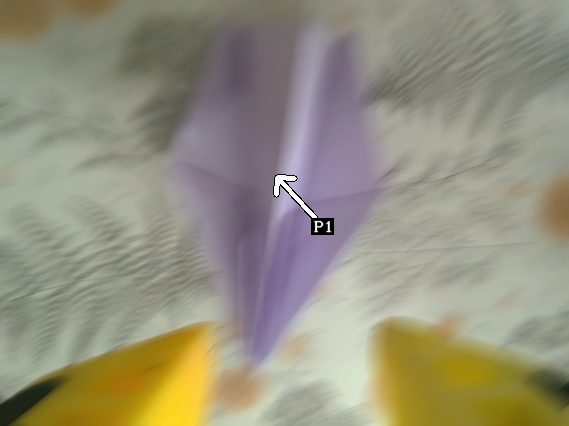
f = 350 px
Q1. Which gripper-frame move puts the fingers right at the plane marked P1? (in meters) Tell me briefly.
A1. 0.008m to the left, 0.010m up and 0.101m forward, gripper frame.

